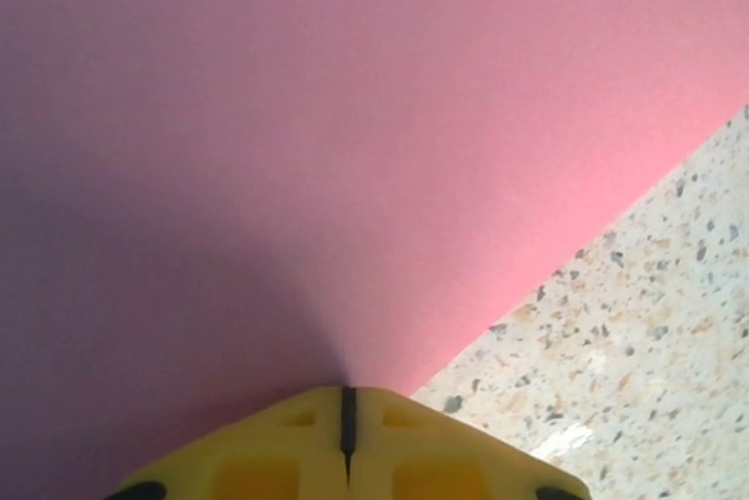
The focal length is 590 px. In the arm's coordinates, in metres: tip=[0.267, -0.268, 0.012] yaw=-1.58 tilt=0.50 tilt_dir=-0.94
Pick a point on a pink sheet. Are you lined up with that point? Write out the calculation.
Pink sheet: at (231, 123)
Going straight down, the gripper lands at: (342, 412)
Gap right in the picture ~ -0.016 m
Gap up in the picture ~ 0.047 m
Picture right, in the arm's axes = (cos(yaw), sin(yaw)) = (cos(-1.58), sin(-1.58)) = (-0.009, -1.000)
Picture up, in the arm's axes = (-sin(yaw), cos(yaw)) = (1.000, -0.009)
Move = gap right * picture right + gap up * picture up = -0.016 * (-0.009, -1.000) + 0.047 * (1.000, -0.009) = (0.047, 0.016) m
Goal = tip + move = (0.267, -0.268) + (0.047, 0.016) = (0.314, -0.252) m
Length of the move = sqrt(0.047**2 + 0.016**2) = 0.050 m
Lined up (within 0.02 m)? 0.050 >= 0.02, so no
